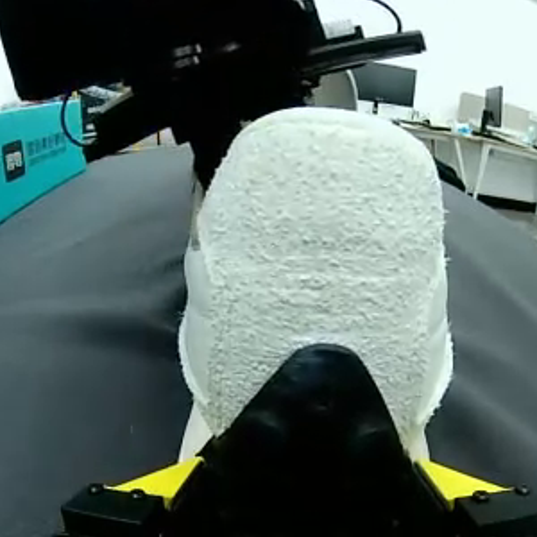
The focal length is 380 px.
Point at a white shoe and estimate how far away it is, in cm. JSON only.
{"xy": [317, 231], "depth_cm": 8.2}
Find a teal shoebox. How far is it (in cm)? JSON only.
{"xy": [22, 160], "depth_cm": 40.6}
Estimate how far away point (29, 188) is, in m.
0.440
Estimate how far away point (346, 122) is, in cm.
7.7
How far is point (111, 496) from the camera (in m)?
0.066
